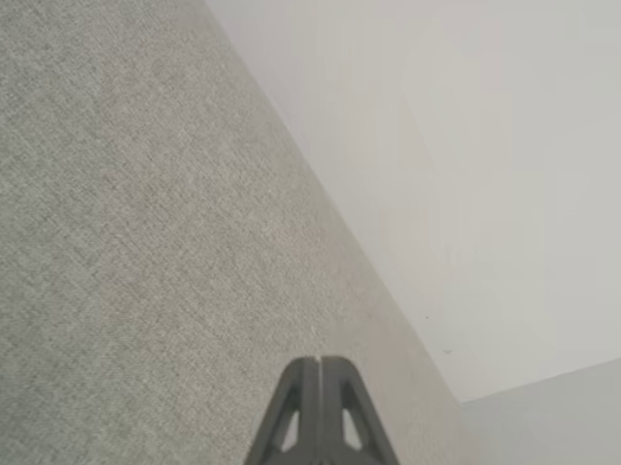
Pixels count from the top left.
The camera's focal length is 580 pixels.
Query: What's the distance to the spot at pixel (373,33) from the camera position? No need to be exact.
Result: 557 millimetres.
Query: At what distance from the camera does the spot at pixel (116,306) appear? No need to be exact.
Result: 188 millimetres.
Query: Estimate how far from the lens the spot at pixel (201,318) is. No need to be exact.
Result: 220 millimetres.
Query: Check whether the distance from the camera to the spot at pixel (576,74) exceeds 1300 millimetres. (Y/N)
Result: N.
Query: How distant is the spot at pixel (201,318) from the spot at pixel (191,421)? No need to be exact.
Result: 41 millimetres.
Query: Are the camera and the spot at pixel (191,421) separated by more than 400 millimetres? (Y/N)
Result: N.
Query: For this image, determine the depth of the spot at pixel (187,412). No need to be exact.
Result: 195 millimetres.
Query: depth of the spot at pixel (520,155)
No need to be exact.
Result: 598 millimetres.
